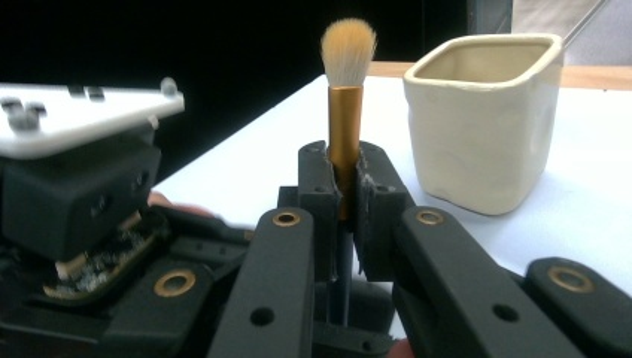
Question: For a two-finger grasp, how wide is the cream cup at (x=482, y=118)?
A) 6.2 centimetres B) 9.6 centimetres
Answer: B

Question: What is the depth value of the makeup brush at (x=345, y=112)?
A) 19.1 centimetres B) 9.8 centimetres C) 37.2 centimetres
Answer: B

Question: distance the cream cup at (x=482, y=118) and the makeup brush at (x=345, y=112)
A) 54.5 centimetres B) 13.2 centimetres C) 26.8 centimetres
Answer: B

